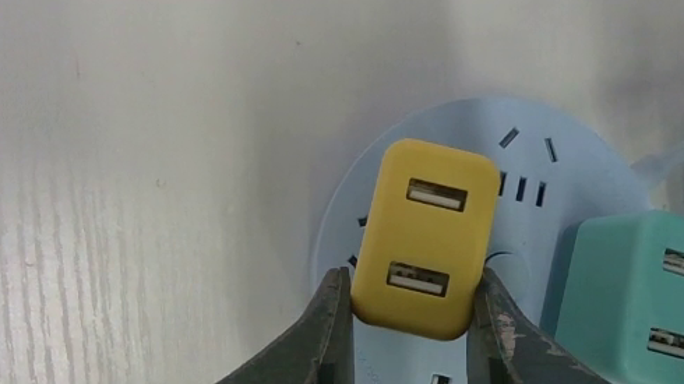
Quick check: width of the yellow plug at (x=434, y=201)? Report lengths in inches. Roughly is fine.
1 in
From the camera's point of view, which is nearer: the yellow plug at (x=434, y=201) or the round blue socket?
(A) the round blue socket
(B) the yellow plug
B
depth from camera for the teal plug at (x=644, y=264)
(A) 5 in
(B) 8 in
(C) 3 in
A
